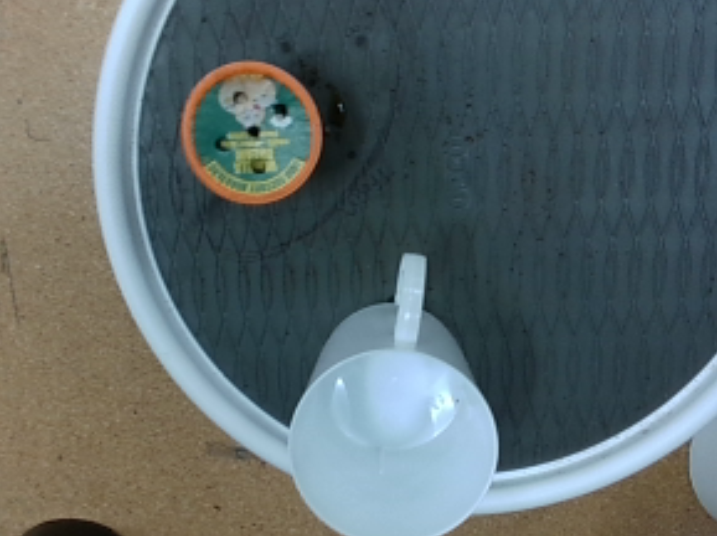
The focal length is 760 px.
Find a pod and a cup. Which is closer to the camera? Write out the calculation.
Pod: at (251, 132), depth ≈ 27.8 cm
Cup: at (395, 450), depth ≈ 33.1 cm
Comparison: 27.8 < 33.1
Closer to the camera: pod
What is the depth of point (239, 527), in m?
0.567
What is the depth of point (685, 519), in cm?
55.2
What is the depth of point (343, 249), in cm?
33.0
